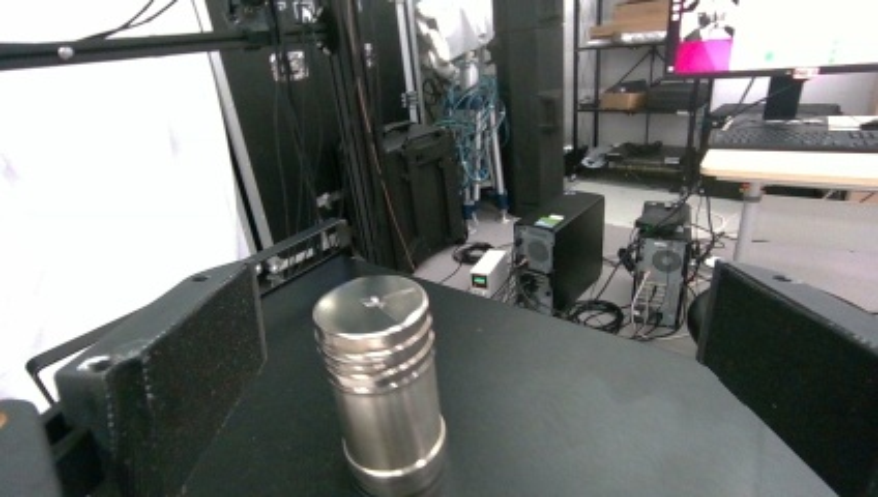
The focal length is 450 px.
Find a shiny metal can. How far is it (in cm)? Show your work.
Position in the image: (373, 319)
Opposite edges: (333, 392), (436, 379)
Apparent size = sqrt((436 - 333)^2 + (392 - 379)^2) = 104 px
Real size: about 3.7 cm
Depth = focal length * real size / apparent size = 450 * 3.7 / 104 = 16.0 cm
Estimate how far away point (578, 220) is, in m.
1.616
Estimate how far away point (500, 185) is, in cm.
245.3
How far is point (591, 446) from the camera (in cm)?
18.6
